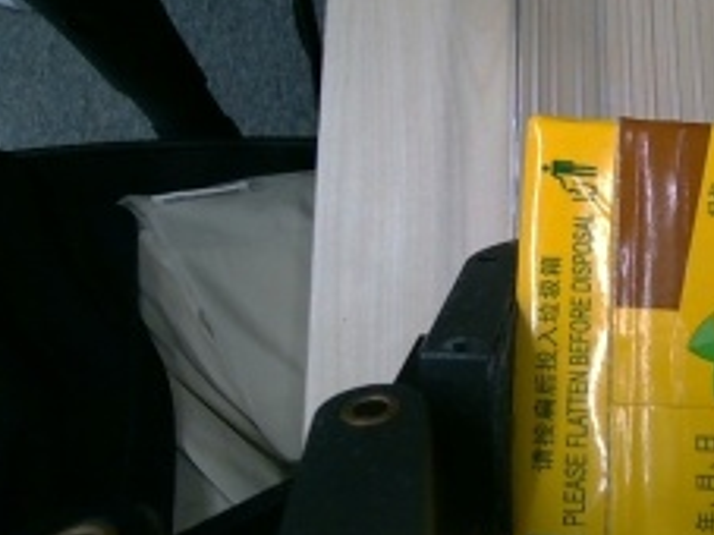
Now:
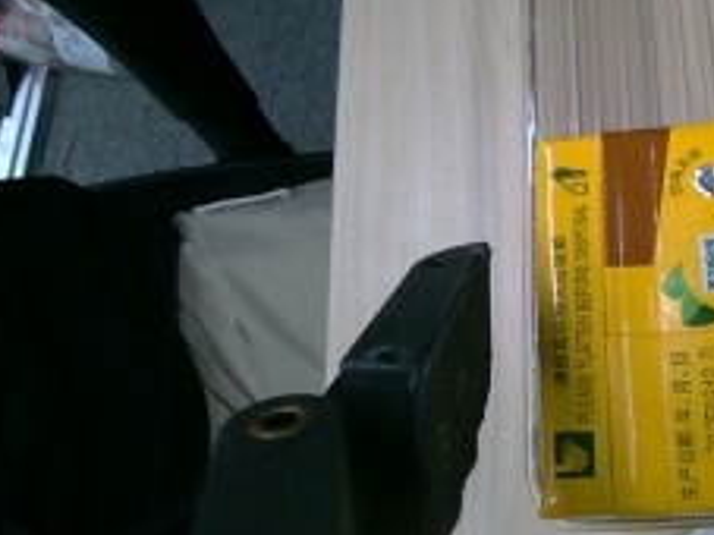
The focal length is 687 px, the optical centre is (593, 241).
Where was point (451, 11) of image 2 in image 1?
[426, 51]
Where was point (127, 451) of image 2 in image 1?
[99, 433]
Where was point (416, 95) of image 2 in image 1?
[393, 129]
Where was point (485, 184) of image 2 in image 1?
[454, 216]
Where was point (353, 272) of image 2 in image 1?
[334, 290]
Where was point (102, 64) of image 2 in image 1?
out of view
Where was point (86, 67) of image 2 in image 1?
out of view
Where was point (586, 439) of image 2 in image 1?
moved
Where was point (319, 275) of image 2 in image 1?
[281, 271]
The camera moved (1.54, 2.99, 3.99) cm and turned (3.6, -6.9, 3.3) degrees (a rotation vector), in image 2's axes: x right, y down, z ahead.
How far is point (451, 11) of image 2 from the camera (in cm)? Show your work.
Match in image 1: (426, 51)
Lens distortion: small
Without the rotation = (426, 51) rotated by (-3.6, 6.9, -3.3) degrees = (504, 108)
Shift in y = 108 - 11 = 97 px
Pixels from centre = 108 - 241 = -133 px
Depth = (focal length × move down - pixels from centre × move ahead) / shift = (687 × 2.99 - (-133) × 3.99) / 97 = (2054.13 - (-530.67)) / 97 = 2584.8 / 97 = 26.6 cm
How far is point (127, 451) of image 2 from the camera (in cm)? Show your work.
Match in image 1: (99, 433)
Lens distortion: small
Without the rotation = (99, 433) rotated by (-3.6, 6.9, -3.3) degrees = (219, 489)
Shift in x = 219 - 127 = 92 px
Pixels from centre = 219 - 593 = -374 px
Depth = (focal length × move right - pixels from centre × move ahead) / shift = (687 × 1.54 - (-374) × 3.99) / 92 = (1057.98 - (-1492.26)) / 92 = 2550.24 / 92 = 27.7 cm
